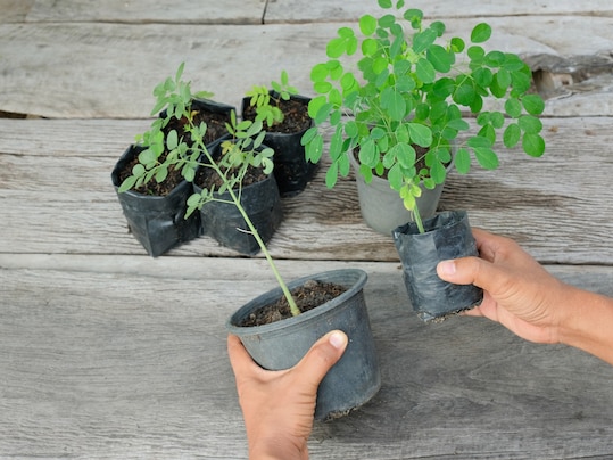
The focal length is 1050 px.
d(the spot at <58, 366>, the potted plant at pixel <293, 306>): 28.3 cm
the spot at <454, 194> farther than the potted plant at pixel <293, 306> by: 22.6 cm
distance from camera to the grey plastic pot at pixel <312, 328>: 102.4 cm
